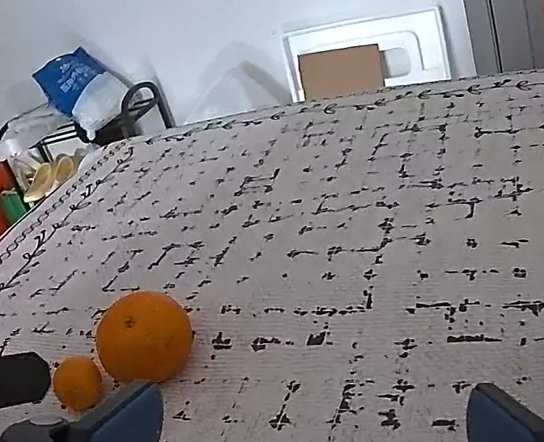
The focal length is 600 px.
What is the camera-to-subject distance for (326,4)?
1645 millimetres

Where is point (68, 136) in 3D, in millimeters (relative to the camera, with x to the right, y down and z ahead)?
(-694, -290, 1967)

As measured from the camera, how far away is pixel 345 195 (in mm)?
343

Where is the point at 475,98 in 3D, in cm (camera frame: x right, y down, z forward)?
(14.9, -9.2, 42.3)

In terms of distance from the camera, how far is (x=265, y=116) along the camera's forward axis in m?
0.516

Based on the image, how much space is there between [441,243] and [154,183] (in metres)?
0.257

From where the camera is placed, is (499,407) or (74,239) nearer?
(499,407)

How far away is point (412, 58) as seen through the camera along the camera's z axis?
162.4cm

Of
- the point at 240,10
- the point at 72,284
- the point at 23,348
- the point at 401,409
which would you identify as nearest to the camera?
the point at 401,409

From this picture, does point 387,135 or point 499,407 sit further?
point 387,135

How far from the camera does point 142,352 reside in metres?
0.241

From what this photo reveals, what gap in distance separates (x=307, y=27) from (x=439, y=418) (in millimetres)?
1637

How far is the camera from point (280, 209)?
1.171 ft

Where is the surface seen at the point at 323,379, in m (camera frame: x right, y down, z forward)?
(0.020, 0.061, 0.229)

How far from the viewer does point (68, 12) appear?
1911mm

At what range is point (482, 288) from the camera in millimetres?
242

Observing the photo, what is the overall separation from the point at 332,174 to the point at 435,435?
21.0cm

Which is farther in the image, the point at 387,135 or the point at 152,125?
the point at 152,125

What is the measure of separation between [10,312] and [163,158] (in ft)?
0.677

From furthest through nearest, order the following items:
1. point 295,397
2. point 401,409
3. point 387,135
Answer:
point 387,135, point 295,397, point 401,409

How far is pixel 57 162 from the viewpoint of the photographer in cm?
204.5

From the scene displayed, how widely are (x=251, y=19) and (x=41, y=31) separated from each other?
800 mm

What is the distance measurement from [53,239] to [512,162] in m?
0.320
